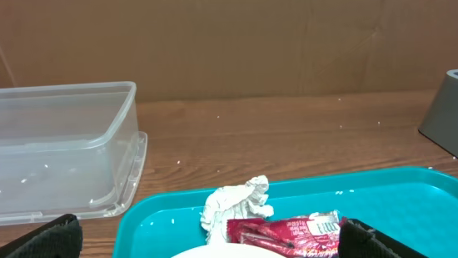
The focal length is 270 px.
- Required end-effector translation to the red wrapper?
- right 9.1 cm, down 14.4 cm, forward 13.0 cm
